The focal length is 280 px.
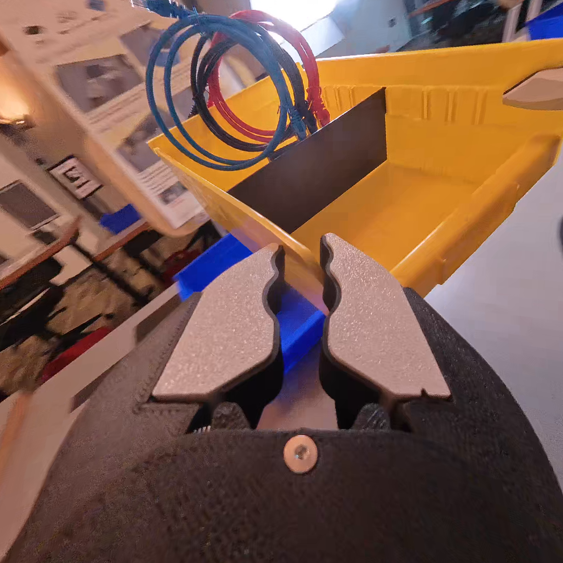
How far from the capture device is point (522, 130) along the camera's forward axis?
0.595 ft

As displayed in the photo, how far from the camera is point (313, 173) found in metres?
0.250

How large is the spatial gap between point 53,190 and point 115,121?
4604 mm

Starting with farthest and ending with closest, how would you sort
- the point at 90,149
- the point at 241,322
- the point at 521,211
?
the point at 90,149 → the point at 521,211 → the point at 241,322

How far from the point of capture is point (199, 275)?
0.568 m

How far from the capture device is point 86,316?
310.9 cm

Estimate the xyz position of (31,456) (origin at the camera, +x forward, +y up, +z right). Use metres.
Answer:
(0.563, -0.303, -0.436)

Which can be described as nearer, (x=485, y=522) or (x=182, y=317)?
(x=485, y=522)

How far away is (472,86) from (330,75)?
158 millimetres

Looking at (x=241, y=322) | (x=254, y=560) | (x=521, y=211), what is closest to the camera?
(x=254, y=560)

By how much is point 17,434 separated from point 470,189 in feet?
2.918

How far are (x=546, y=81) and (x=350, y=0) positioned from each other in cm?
72.4

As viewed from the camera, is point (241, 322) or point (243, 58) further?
point (243, 58)

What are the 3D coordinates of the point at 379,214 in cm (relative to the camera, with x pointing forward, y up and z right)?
(24.8, 6.2, 9.1)

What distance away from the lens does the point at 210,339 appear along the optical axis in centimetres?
7.9

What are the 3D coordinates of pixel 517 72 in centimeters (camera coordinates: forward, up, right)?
(16.7, 14.1, 15.9)

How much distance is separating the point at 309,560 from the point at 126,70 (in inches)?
26.26

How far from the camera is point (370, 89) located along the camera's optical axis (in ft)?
0.856

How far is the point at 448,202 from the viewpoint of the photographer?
0.227 m

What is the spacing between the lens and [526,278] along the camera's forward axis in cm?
30.9

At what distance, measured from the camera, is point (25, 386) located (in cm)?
263.1

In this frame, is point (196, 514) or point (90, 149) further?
point (90, 149)
